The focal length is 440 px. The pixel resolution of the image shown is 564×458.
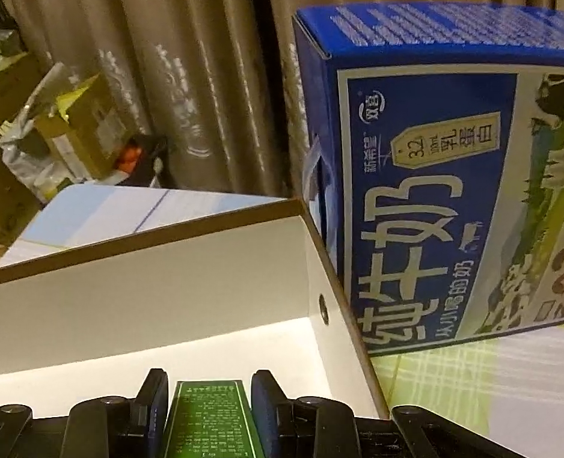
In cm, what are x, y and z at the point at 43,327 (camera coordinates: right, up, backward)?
(-17.6, -7.2, -29.5)

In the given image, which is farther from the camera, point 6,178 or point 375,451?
point 6,178

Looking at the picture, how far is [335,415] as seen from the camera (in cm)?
8.8

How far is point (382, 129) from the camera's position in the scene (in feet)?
0.650

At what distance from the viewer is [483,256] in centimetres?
25.7

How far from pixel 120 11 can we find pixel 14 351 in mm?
1365

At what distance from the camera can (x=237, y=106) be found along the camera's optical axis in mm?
1405

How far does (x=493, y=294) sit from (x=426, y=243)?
0.081m

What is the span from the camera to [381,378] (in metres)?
0.307

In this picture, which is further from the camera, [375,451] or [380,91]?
[380,91]

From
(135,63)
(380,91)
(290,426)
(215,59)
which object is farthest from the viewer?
(135,63)

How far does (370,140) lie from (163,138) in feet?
4.981

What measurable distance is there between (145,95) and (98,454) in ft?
5.340

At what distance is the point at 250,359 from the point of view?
32.6cm

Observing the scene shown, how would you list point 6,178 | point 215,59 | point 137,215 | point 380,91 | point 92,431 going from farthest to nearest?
point 215,59, point 6,178, point 137,215, point 380,91, point 92,431

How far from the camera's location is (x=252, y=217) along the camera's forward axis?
27.8 cm

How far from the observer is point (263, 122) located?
4.571 ft

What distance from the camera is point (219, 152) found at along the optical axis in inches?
62.49

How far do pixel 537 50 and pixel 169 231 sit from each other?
23.2 cm

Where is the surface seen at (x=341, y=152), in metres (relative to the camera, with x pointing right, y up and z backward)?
(0.028, 0.035, -0.205)

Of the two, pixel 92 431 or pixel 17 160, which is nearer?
pixel 92 431

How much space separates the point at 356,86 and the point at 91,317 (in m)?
0.240

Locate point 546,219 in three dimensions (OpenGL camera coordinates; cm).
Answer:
(16.3, 1.0, -24.1)
